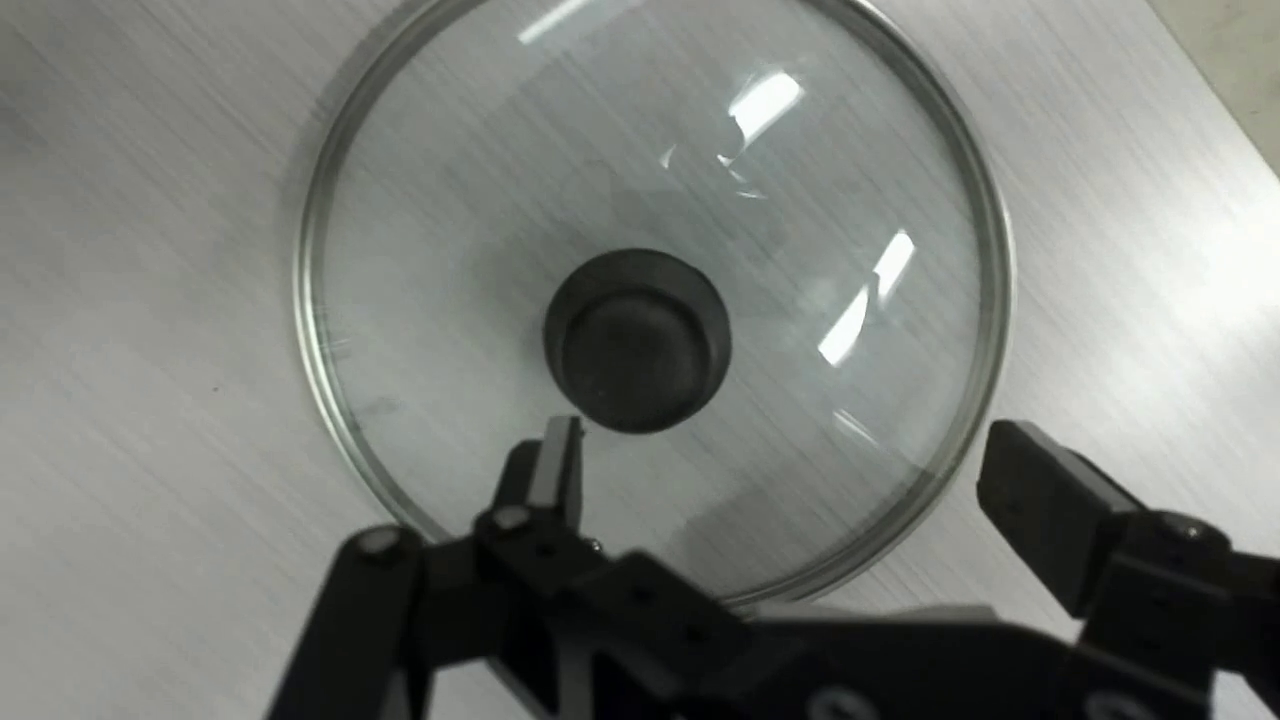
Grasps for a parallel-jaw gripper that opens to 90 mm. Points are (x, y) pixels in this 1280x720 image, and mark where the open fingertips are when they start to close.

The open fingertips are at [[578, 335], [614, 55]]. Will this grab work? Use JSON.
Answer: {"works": false, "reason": "finger_hits_object"}

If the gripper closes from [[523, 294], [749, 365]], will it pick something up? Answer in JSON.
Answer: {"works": true}

